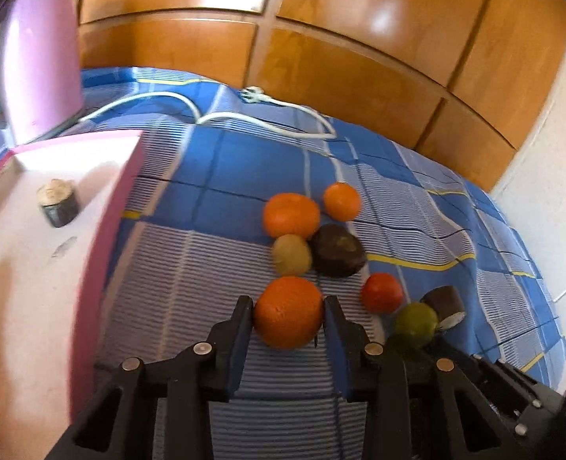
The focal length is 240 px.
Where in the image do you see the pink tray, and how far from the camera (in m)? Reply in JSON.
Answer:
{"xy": [103, 240], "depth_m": 0.114}

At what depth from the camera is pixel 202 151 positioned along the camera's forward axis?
0.750 feet

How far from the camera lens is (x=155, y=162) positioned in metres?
0.208

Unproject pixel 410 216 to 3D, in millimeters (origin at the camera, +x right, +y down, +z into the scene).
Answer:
(155, -18, 268)

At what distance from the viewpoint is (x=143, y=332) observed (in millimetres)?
108

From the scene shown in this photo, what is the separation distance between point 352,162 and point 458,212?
0.184 metres

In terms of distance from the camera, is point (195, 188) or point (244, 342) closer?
point (244, 342)

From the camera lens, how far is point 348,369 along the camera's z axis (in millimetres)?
68

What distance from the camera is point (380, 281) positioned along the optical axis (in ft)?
0.503

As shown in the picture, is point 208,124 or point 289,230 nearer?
point 289,230

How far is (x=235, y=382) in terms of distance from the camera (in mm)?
70

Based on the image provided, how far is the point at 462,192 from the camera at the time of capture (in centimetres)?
36.6

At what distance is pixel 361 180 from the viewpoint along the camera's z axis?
28.8 centimetres

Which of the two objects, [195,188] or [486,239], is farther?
[486,239]

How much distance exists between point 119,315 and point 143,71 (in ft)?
1.353

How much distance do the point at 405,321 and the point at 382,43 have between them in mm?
451

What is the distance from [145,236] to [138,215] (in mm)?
22

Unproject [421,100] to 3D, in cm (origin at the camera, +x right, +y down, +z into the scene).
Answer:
(29.0, -27.6, 39.5)
